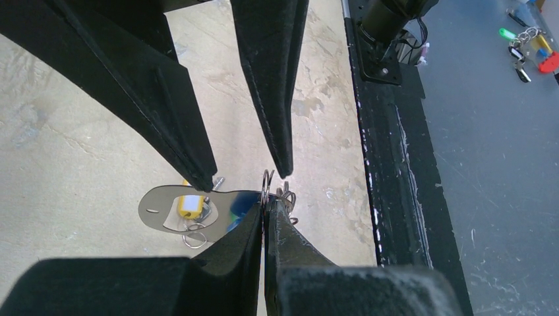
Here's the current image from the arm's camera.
How far away does the spot at (523, 236) sit from the point where this was shot? Tell me briefly.
About 39.2 cm from the camera.
Is the gap between the camera and the spot at (31, 106) smaller than 60 cm? (yes/no)
yes
The spot at (483, 180) or the spot at (291, 292): which one is nearer the camera? Tell me briefly.
Looks like the spot at (291, 292).
Say the depth of the spot at (323, 66). Tell me briefly.
It's 41.5 cm away.
